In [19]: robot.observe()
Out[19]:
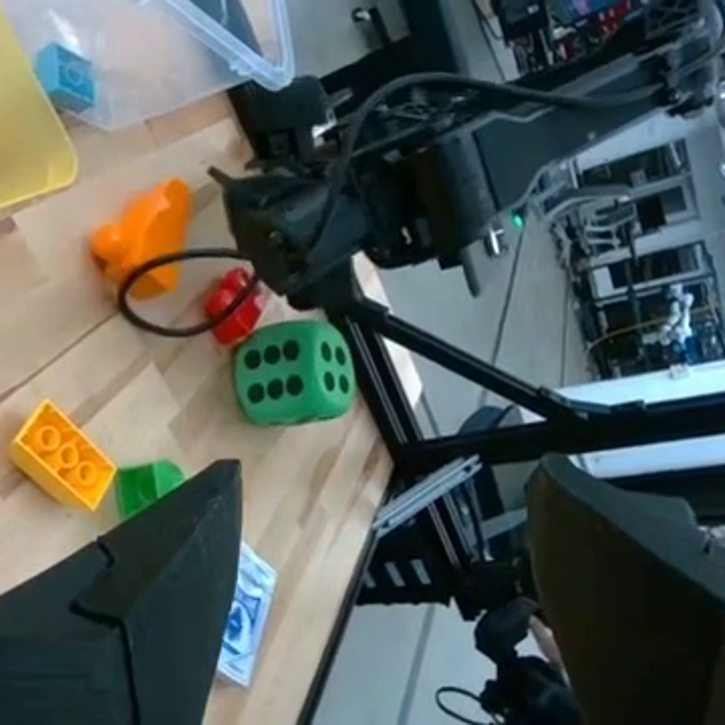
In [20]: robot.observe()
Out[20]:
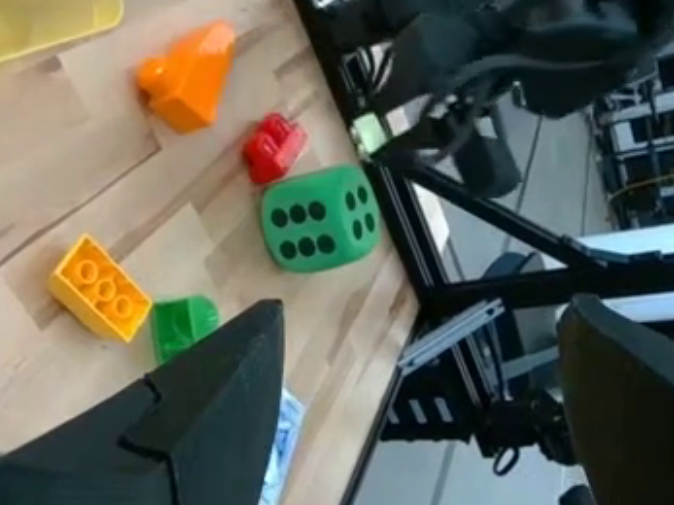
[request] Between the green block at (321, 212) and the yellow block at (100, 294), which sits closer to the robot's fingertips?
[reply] the yellow block
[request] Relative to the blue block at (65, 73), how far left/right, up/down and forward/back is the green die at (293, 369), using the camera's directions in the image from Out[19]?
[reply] right by 14.4cm, down by 19.4cm, forward by 10.6cm
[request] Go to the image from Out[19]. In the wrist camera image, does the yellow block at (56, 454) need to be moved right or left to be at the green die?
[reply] right
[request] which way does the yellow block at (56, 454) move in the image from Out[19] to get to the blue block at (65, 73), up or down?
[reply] up
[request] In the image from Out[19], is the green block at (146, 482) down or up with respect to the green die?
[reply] down
